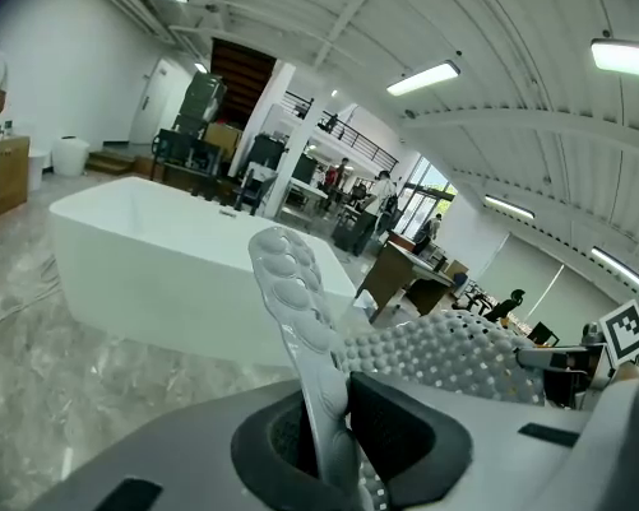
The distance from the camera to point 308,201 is 3.85 m.
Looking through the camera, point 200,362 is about 0.81 m away.
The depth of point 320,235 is 3.95 m.
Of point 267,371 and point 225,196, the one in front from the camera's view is point 267,371.
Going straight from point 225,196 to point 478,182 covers 5.07 m.
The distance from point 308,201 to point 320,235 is 0.71 m.
